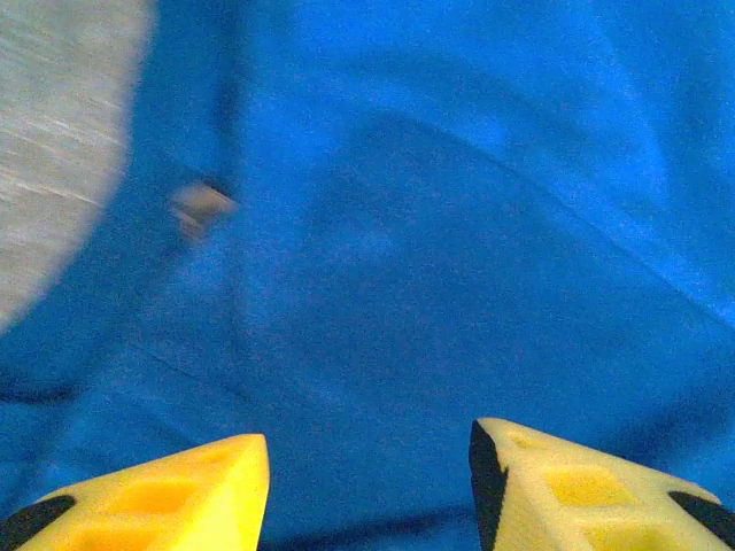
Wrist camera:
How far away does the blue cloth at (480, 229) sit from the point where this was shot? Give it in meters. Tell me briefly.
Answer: Roughly 0.133 m.
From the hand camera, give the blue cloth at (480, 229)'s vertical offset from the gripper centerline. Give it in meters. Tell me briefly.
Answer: 0.027 m up.
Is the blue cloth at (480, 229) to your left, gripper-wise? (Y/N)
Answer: N
